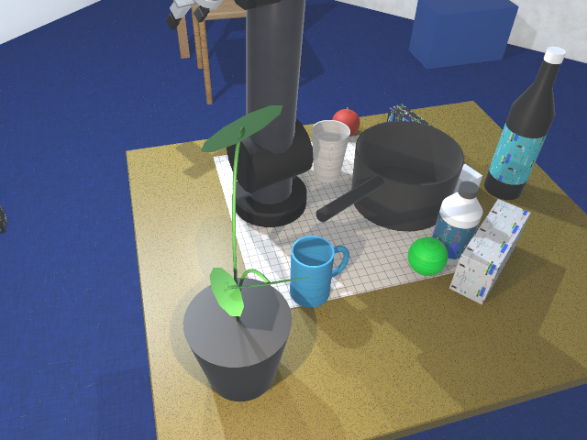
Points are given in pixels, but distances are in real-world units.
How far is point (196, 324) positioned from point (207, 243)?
295 mm

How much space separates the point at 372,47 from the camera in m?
3.16

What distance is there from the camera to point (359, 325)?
838 mm

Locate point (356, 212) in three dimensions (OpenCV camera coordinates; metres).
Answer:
(0.122, -0.015, 1.026)

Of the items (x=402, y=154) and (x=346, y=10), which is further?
(x=346, y=10)

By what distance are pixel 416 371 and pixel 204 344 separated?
32.4 centimetres

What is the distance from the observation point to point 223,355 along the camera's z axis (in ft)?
2.13

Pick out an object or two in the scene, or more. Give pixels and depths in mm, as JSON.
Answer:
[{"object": "pot", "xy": [401, 163], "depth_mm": 1119}]

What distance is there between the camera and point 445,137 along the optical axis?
1026 millimetres

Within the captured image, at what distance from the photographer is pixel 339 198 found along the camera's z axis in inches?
33.38

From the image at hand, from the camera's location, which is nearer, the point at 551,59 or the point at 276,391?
the point at 276,391

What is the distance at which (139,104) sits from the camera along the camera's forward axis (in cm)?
264.7

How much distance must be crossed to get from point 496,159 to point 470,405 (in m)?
0.50

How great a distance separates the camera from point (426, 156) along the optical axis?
42.60 inches

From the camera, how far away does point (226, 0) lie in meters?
2.46

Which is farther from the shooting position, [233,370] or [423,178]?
[423,178]

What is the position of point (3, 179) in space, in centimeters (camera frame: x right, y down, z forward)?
(-121.0, -17.0, 220.4)

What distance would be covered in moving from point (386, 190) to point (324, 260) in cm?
18.1
